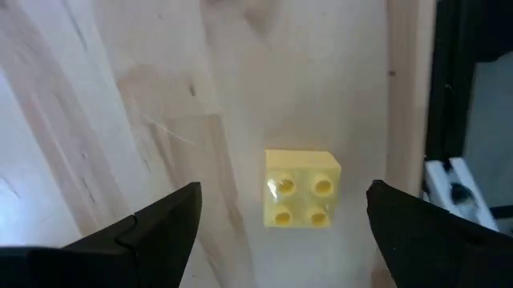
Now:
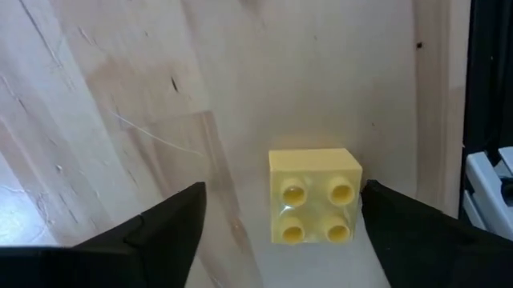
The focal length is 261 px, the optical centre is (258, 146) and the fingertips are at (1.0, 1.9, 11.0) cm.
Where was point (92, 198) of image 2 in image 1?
[111, 182]
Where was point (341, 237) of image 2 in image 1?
[322, 222]
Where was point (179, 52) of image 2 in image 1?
[197, 63]
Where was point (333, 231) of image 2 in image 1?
[315, 217]
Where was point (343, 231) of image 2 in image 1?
[323, 218]
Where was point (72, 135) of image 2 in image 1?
[99, 127]
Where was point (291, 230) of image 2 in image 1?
[281, 215]
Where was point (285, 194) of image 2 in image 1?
[277, 186]
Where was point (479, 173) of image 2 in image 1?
[434, 178]
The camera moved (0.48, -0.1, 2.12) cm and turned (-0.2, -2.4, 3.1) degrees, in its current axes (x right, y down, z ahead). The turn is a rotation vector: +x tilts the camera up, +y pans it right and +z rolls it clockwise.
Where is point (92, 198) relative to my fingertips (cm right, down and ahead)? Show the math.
Match in image 1: (111, 182)
Lens distortion: small
Without the rotation = (111, 182) rotated by (0.2, 2.4, -3.1) degrees = (127, 188)
Disparity in x = 127 - 92 = 35 px
Pixels from centre = 127 - 258 = -131 px
Depth = (focal length × move right - pixels from centre × move ahead) / disparity = (261 × 0.48 - (-131) × 2.12) / 35 = (125.28 - (-277.72)) / 35 = 403 / 35 = 11.5 cm
Right of the camera = (x - centre x) × depth / focal length = (92 - 258) × 11.5 / 261 = -7.3 cm
Down from the camera = (y - centre y) × depth / focal length = (198 - 146) × 11.5 / 261 = 2.3 cm
Offset = (right, down, depth) - fingertips = (-7.3, 2.3, 11.5) - (1.0, 1.9, 11.0) = (-8.3, 0.4, 0.5) cm
Between the fingers? no
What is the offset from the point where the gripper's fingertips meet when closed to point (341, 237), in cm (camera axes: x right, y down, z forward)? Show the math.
Match in image 1: (322, 222)
Lens distortion: small
Without the rotation = (322, 222) rotated by (0.2, 2.4, -3.1) degrees = (338, 218)
Disparity in y = 218 - 237 = -19 px
Pixels from centre = 218 - 146 = 72 px
Depth = (focal length × move down - pixels from centre × move ahead) / disparity = (261 × (-0.1) - 72 × 2.12) / (-19) = (-26.1 - 152.64) / (-19) = -178.74 / (-19) = 9.4 cm
Right of the camera = (x - centre x) × depth / focal length = (341 - 258) × 9.4 / 261 = 3.0 cm
Down from the camera = (y - centre y) × depth / focal length = (237 - 146) × 9.4 / 261 = 3.3 cm
Offset = (right, down, depth) - fingertips = (3.0, 3.3, 9.4) - (1.0, 1.9, 11.0) = (2.0, 1.4, -1.6) cm
Between the fingers? maybe
